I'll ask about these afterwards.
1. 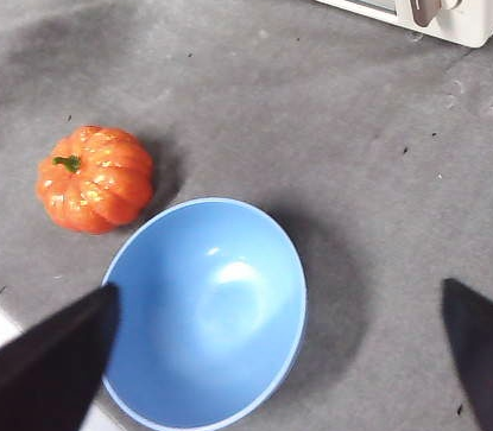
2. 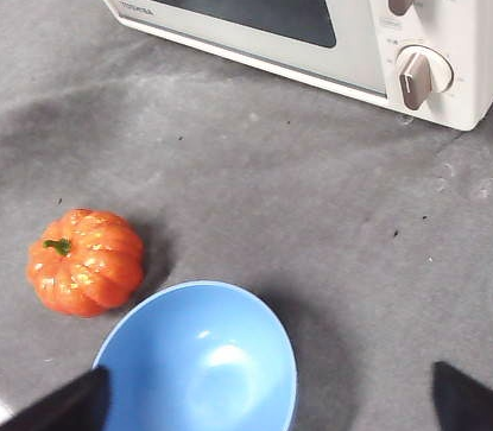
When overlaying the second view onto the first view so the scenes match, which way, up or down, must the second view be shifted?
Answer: Up
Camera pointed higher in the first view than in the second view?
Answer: No
